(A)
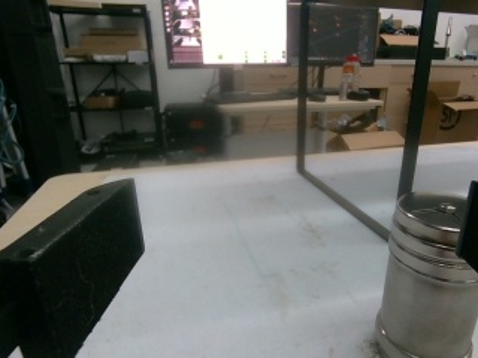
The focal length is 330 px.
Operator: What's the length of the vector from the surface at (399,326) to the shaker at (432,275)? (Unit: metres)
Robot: 0.034 m
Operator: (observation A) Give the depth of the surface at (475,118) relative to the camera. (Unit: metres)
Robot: 2.511 m
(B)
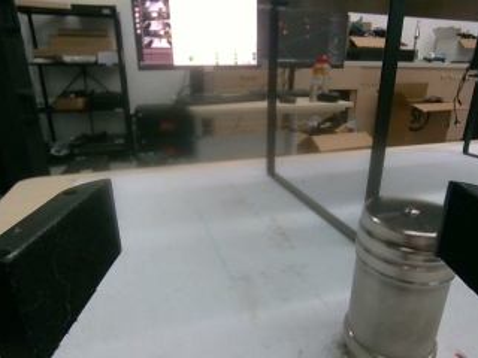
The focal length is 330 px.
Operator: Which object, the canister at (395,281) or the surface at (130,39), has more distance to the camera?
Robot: the surface at (130,39)
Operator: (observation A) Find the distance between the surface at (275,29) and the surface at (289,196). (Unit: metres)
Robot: 1.487 m
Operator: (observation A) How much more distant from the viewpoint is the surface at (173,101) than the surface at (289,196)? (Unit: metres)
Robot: 2.724 m
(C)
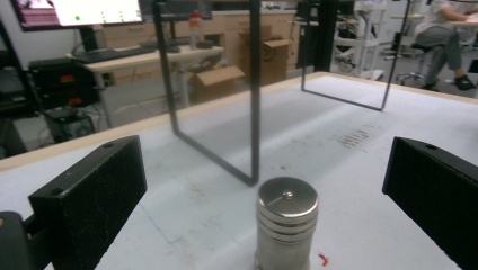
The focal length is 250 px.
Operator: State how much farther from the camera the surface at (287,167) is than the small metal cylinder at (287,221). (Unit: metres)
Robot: 0.176 m
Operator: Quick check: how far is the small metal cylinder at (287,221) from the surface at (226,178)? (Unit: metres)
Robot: 0.167 m
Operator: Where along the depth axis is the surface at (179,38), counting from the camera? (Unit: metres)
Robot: 0.340 m
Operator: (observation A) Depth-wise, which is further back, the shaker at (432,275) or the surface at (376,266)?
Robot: the surface at (376,266)
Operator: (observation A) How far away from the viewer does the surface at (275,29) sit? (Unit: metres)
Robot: 1.616 m
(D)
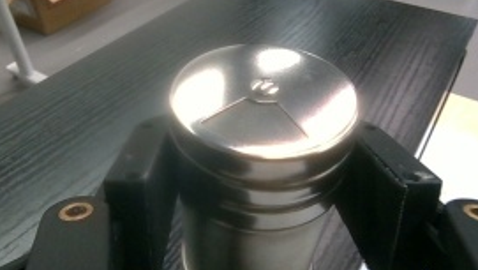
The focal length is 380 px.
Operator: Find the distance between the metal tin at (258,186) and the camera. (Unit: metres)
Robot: 0.065 m
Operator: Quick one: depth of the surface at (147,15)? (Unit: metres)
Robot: 2.244 m
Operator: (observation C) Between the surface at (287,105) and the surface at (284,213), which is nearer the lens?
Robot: the surface at (284,213)
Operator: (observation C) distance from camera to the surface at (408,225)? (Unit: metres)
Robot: 0.236 m
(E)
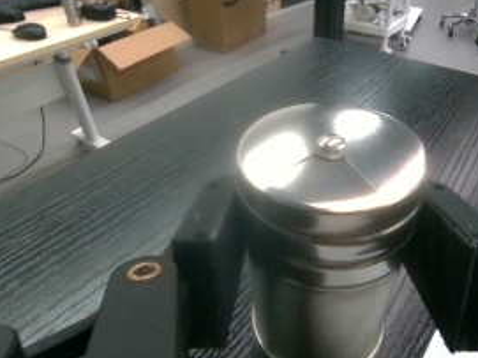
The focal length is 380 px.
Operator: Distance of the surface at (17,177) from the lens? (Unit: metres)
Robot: 1.764 m
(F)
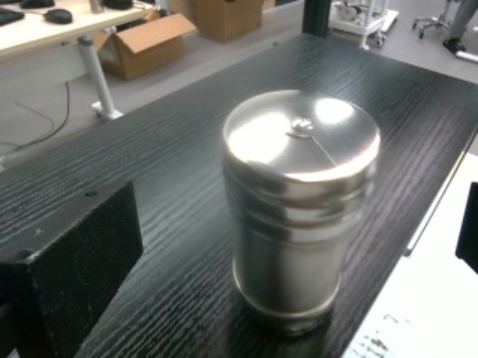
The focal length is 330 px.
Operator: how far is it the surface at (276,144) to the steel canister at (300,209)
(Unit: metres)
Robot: 0.015 m
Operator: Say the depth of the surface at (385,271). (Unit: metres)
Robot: 0.138 m
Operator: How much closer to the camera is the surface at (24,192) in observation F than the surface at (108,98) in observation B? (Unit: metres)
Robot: 2.571 m
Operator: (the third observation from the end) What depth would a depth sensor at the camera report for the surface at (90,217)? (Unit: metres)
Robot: 0.065 m
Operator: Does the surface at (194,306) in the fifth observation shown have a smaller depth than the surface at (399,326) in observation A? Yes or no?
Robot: yes
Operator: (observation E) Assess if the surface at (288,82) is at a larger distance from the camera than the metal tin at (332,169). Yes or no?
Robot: yes
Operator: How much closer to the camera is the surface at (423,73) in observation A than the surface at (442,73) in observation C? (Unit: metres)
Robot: 2.795 m
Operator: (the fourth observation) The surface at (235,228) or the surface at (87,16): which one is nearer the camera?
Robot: the surface at (235,228)
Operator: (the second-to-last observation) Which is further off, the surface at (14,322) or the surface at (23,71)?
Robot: the surface at (23,71)
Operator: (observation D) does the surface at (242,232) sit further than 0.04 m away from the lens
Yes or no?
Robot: yes
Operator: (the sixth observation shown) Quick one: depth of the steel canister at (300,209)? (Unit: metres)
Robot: 0.071 m
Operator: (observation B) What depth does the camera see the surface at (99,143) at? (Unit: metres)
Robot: 2.644 m
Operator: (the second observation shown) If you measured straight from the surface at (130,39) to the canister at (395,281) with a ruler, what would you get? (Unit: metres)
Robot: 3.099 m
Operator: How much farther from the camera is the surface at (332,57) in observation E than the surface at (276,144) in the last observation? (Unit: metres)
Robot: 0.246 m
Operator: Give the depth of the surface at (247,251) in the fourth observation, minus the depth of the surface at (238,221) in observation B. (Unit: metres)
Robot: -0.230 m
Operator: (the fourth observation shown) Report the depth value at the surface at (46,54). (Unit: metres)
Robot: 1.911 m
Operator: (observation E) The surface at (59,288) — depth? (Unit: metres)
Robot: 0.156 m
